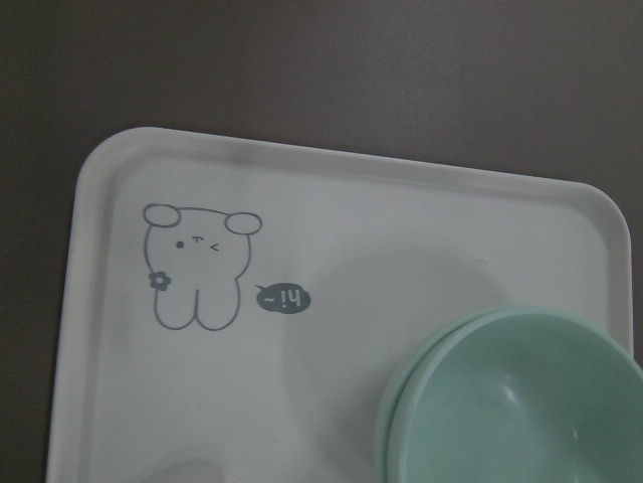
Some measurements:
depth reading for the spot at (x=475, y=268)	29 centimeters
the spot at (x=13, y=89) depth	25 centimeters
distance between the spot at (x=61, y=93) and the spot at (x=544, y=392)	32 centimeters
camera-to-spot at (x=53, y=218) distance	25 centimeters
